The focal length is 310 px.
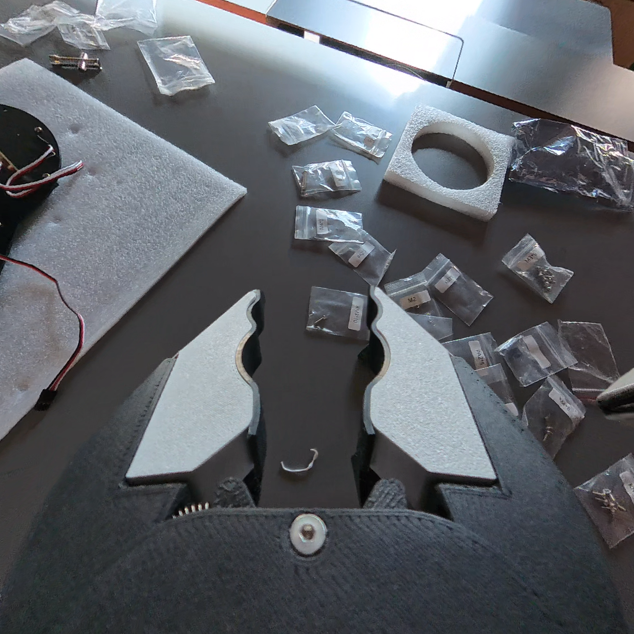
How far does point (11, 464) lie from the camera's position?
19.8 cm

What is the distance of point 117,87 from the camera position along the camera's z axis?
0.328m

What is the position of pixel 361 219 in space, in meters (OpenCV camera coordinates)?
(0.044, -0.093, 0.299)

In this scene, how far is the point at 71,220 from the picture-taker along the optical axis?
0.859 feet

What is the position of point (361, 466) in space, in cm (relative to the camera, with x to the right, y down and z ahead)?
(3.2, 10.9, 22.1)

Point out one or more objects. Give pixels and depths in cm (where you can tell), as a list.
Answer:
- small clear bag (337, 316)
- white wire tie (310, 466)
- red-white-black wire (82, 332)
- dark table (252, 238): 27.9 cm
- grey foam sheet (116, 198): 27.5 cm
- dark crinkled bag (574, 162): 33.2 cm

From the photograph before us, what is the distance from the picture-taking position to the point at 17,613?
45 millimetres

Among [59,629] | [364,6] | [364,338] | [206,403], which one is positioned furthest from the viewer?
[364,6]

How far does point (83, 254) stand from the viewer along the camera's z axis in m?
0.252

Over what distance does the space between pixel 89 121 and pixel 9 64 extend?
0.110m

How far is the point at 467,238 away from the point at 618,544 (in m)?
0.265

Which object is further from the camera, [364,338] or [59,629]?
[364,338]

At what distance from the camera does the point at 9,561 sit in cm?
18.1

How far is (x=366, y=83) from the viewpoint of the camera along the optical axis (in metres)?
0.374

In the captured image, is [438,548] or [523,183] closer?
[438,548]

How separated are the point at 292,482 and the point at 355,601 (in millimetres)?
187

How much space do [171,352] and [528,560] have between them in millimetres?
235

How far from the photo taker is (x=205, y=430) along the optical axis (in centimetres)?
7.1
